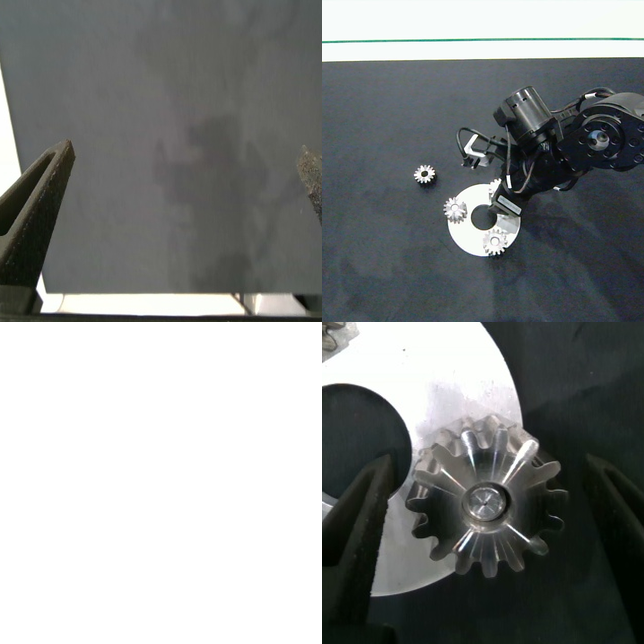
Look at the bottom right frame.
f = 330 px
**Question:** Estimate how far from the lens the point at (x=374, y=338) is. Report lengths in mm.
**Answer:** 109 millimetres or so.

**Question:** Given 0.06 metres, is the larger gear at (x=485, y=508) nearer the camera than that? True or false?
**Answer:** False

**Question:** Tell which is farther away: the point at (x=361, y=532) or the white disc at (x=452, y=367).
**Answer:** The white disc at (x=452, y=367) sits farther back.

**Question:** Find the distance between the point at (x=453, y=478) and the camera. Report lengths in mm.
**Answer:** 99 millimetres, roughly.

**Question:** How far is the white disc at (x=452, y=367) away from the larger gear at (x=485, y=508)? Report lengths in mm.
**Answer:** It's about 51 millimetres.

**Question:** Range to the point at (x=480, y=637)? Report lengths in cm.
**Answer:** 16.4 centimetres or so.

